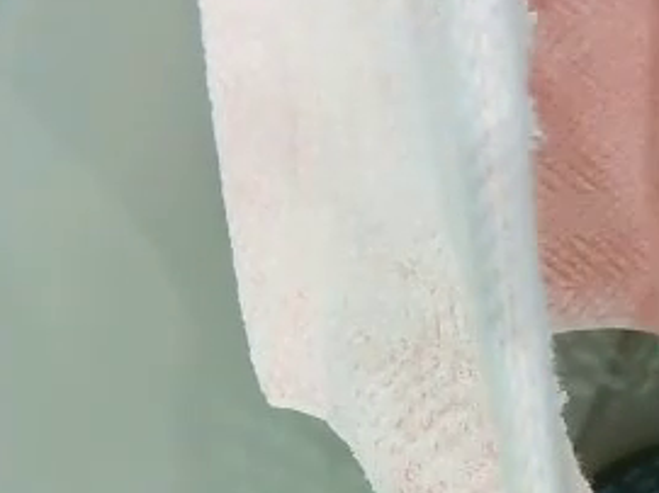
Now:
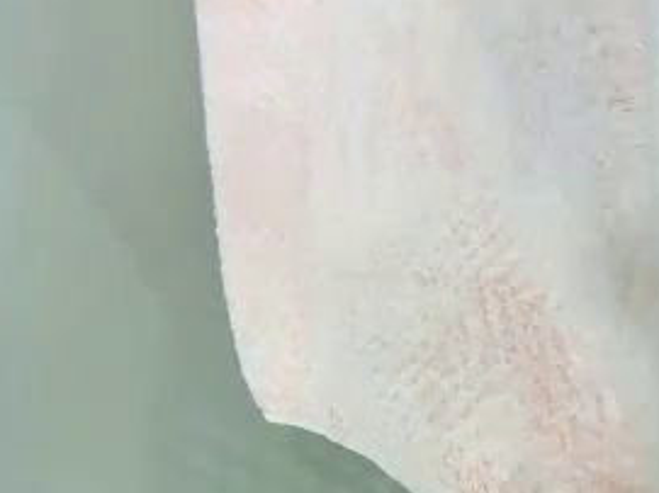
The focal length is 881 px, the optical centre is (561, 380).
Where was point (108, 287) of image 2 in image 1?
[135, 273]
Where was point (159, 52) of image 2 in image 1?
[186, 23]
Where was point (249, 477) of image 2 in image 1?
[285, 472]
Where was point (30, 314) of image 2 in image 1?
[53, 301]
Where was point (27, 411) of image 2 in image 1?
[52, 402]
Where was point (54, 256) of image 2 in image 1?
[78, 240]
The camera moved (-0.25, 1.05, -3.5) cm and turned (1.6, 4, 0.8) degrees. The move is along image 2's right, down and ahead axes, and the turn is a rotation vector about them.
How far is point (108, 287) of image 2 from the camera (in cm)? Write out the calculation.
In image 1: (135, 273)
Lens distortion: too large to triangulate
Depth by eye ~ 45.2 cm
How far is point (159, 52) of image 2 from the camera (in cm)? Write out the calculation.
In image 1: (186, 23)
Lens distortion: too large to triangulate
Depth by eye ~ 42.6 cm
